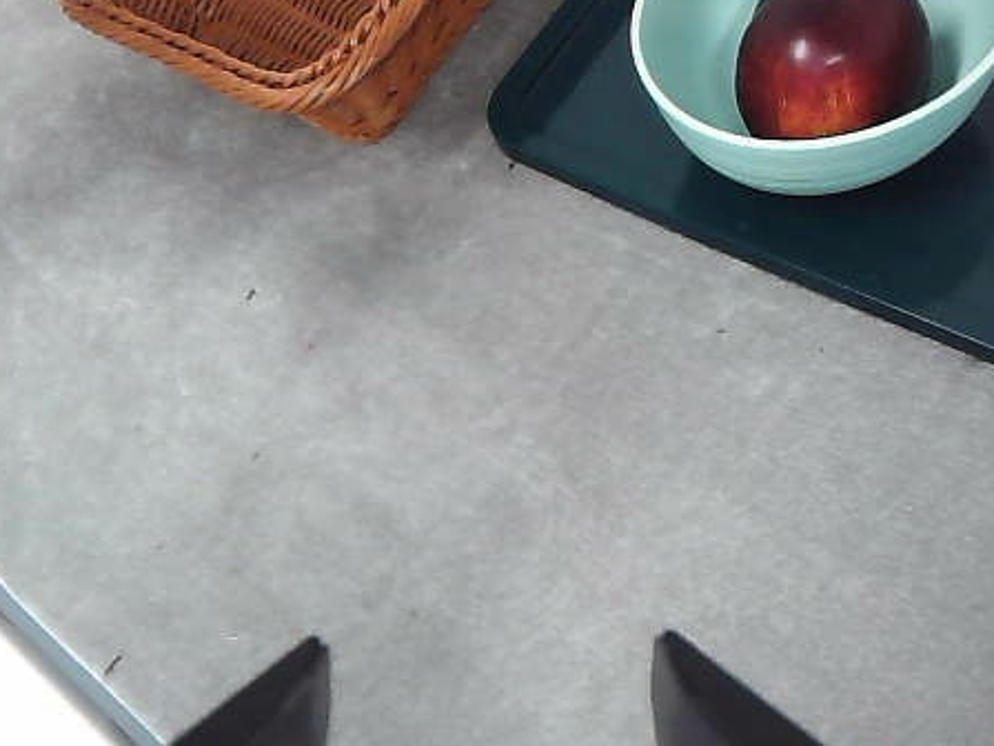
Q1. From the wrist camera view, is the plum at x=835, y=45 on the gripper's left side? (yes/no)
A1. No

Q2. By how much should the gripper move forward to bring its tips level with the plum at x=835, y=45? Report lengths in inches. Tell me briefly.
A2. I'd say 9.1 inches.

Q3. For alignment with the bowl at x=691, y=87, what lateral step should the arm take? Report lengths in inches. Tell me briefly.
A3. Looks like 2.9 inches right.

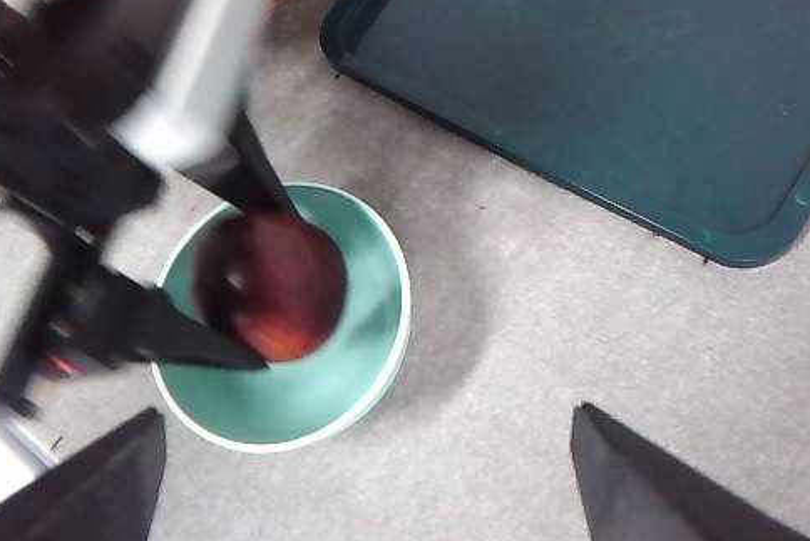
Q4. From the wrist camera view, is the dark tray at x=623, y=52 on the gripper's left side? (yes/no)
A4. No

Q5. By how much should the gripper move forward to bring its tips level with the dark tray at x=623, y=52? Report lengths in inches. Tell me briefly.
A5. I'd say 11.1 inches.

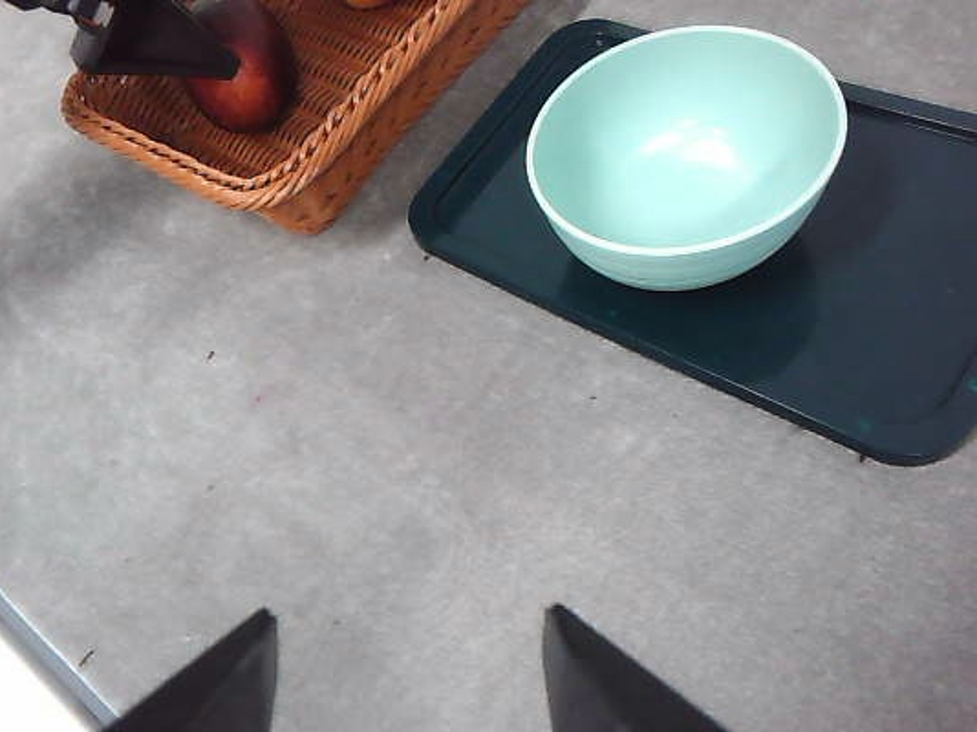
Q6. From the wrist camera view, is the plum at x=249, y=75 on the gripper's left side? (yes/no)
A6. Yes

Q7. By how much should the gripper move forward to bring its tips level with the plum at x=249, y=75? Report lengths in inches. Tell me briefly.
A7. I'd say 15.0 inches.

